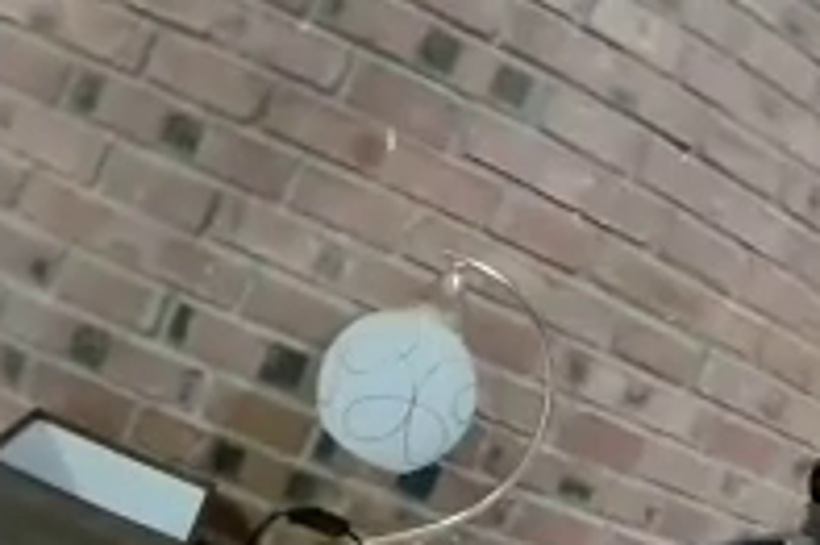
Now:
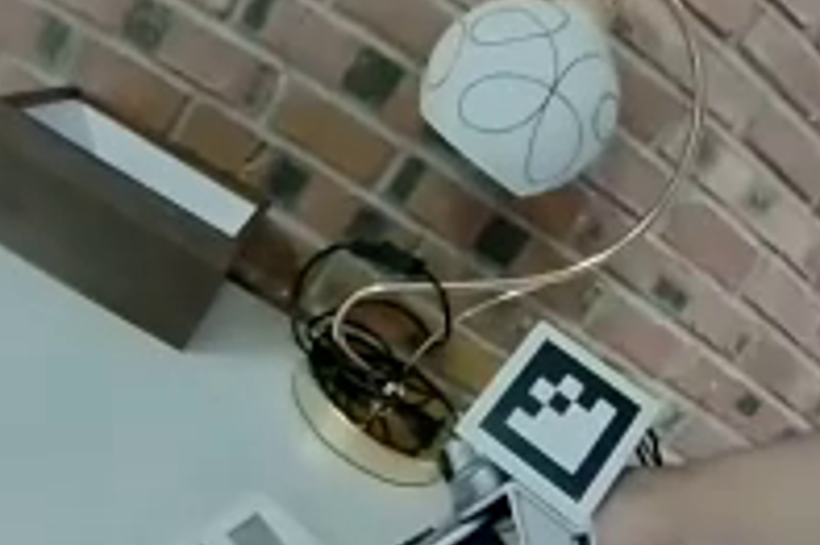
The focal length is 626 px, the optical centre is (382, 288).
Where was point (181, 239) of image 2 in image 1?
out of view
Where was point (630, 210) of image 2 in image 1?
[523, 431]
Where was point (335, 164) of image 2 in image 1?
[264, 439]
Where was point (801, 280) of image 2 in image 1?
[691, 450]
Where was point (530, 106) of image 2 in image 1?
[398, 417]
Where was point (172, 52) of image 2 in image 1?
[115, 367]
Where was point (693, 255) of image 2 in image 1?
[588, 455]
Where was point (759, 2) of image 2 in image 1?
[600, 235]
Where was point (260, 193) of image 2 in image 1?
[205, 477]
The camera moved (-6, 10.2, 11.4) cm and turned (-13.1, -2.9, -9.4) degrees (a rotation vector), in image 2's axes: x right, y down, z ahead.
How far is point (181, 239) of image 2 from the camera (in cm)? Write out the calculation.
Match in image 1: out of view, so can't triangulate
Depth by eye ≈ 40.9 cm
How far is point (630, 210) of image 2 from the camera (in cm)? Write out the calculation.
Match in image 1: (523, 431)
Lens distortion: too large to triangulate
Depth by eye ≈ 56.1 cm
